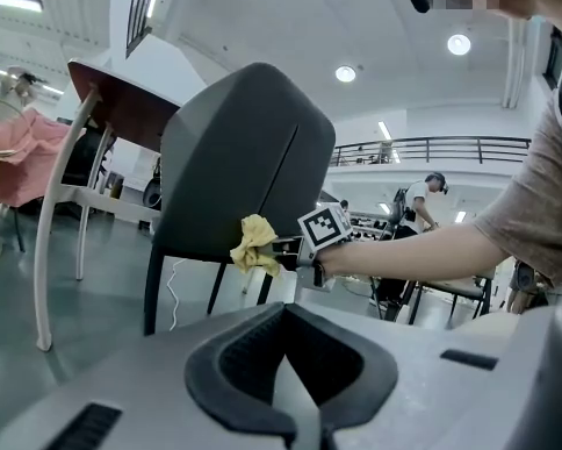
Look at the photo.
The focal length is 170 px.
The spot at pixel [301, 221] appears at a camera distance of 293 mm.
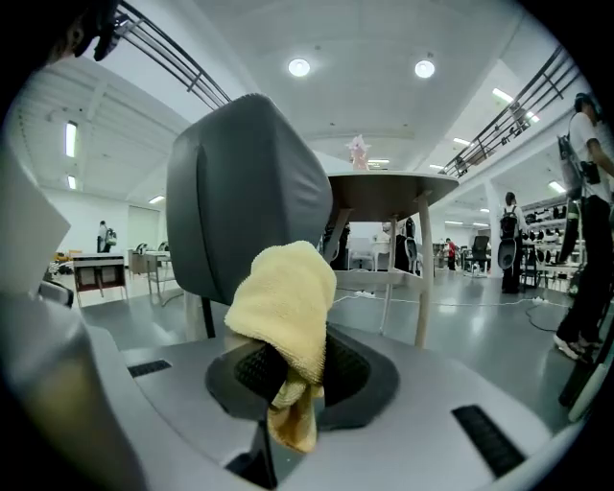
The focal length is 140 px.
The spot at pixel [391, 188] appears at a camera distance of 363 mm.
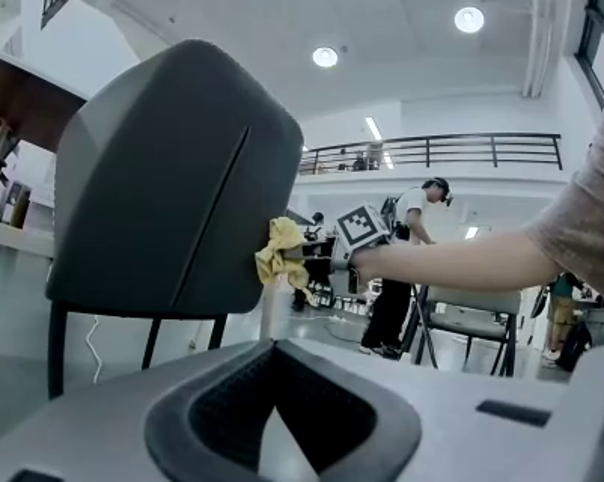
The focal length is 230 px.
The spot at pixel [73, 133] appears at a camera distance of 195 mm.
